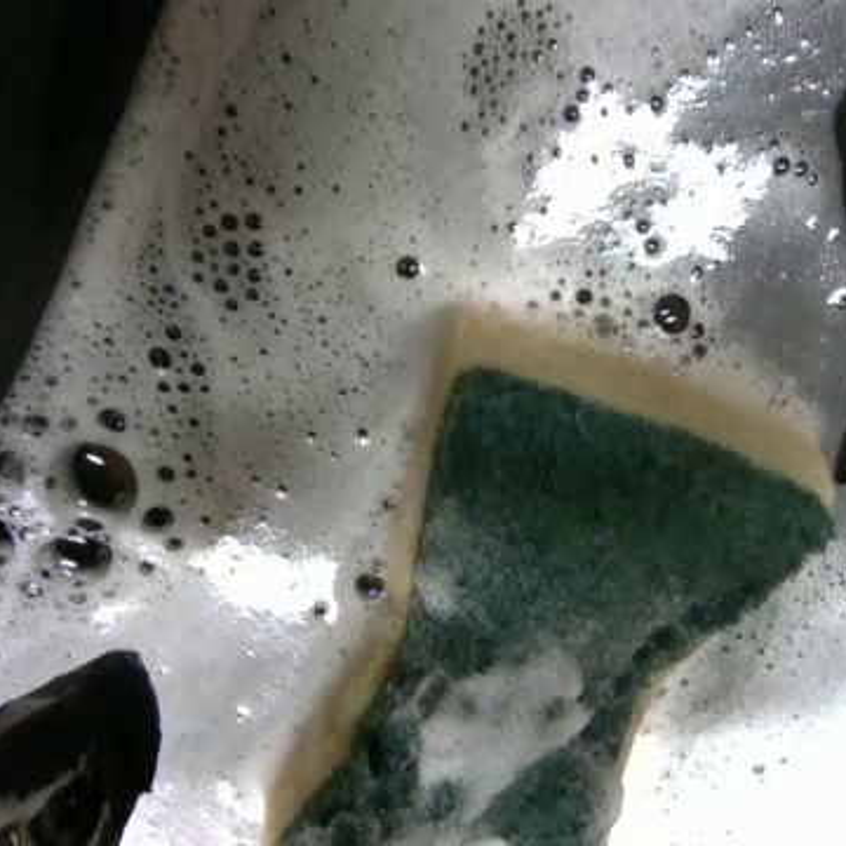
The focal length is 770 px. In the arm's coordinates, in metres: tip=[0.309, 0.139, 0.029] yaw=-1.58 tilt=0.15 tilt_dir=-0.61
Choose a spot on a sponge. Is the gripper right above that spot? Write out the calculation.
Sponge: pixel (616, 506)
Where the gripper would land: (510, 658)
Gap right in the image ≈ 0.013 m
Gap up in the image ≈ 0.024 m
Image right, in the arm's axes = (cos(yaw), sin(yaw)) = (cos(-1.58), sin(-1.58)) = (-0.009, -1.000)
Image up, in the arm's axes = (-sin(yaw), cos(yaw)) = (1.000, -0.009)
Move = gap right · image right + gap up · image up = 0.013 · (-0.009, -1.000) + 0.024 · (1.000, -0.009) = (0.024, -0.013) m
Goal = tip + move = (0.309, 0.139) + (0.024, -0.013) = (0.333, 0.126) m
Distance to move = √(0.024² + (-0.013)²) = 0.027 m
Lined up (within 0.02 m)? 0.027 ≥ 0.02, so no
